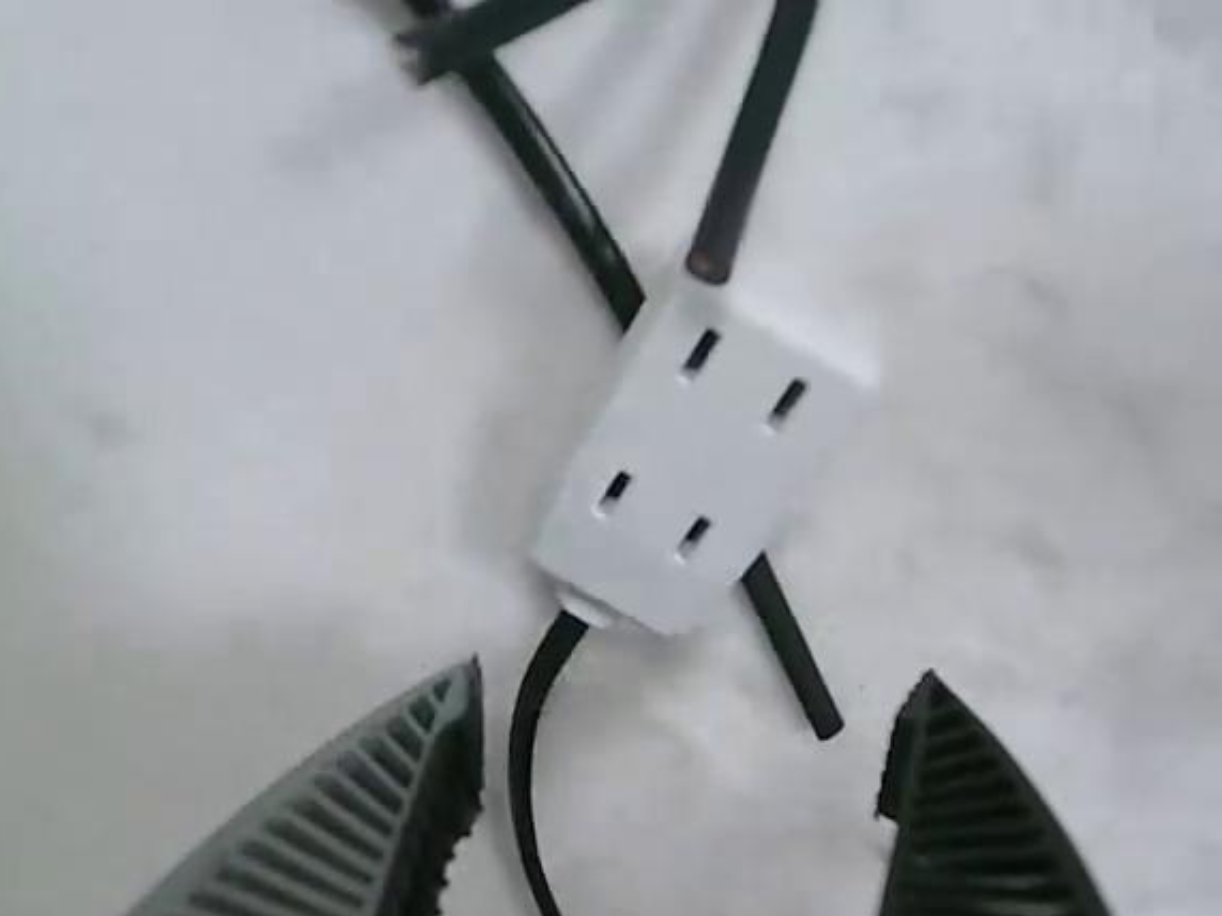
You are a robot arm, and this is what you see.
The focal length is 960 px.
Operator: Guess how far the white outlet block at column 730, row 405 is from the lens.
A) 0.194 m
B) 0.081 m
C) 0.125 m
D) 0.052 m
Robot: C
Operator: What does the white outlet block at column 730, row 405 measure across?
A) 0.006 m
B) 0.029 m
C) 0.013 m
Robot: B
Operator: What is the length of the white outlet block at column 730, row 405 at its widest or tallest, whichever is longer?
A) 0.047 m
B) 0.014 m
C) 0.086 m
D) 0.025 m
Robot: A
